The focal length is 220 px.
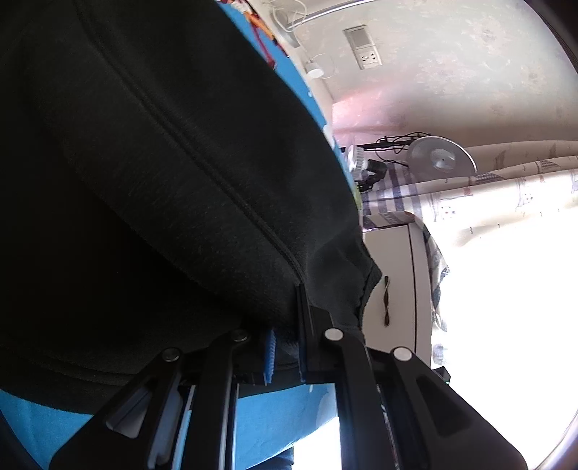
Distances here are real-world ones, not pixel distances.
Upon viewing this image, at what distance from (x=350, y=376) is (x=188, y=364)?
0.186 feet

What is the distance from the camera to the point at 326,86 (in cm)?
70.3

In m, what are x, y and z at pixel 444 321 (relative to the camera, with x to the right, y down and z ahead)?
(0.370, 0.198, 0.410)

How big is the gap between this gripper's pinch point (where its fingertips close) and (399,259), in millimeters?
458

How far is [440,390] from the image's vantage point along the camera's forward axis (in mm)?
45

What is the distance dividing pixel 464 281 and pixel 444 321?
309 millimetres

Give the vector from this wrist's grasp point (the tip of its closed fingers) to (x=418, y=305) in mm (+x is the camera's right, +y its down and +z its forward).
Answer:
(283, 112, 283)

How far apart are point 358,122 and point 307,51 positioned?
0.369 m

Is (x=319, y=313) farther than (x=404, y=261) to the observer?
No

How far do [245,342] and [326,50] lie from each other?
2.872 feet

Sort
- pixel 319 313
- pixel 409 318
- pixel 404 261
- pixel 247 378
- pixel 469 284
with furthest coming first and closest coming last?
1. pixel 469 284
2. pixel 404 261
3. pixel 409 318
4. pixel 319 313
5. pixel 247 378

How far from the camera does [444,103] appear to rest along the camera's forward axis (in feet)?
2.029

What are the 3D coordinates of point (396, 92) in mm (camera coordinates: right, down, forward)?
(416, -563, 653)

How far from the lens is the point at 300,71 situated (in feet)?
1.618

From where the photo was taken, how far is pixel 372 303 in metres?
0.475

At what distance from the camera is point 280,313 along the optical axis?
0.317ft

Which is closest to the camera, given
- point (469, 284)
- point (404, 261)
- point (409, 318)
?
point (409, 318)

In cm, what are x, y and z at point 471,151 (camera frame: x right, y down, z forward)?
(71.5, -33.9, 60.9)

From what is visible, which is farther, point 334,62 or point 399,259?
point 334,62

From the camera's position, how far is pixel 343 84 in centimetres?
68.6

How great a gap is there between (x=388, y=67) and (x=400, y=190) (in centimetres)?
47.3

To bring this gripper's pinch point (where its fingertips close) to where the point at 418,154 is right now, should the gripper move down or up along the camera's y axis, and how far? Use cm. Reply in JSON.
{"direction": "up", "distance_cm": 33.9}

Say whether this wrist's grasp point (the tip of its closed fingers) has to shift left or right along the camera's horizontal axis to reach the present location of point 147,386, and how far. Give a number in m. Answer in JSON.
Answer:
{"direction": "left", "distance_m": 0.046}

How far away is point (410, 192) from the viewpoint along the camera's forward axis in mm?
645

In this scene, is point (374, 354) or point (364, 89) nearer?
point (374, 354)

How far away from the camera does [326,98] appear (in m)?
0.680

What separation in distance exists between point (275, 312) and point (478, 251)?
83.5 centimetres
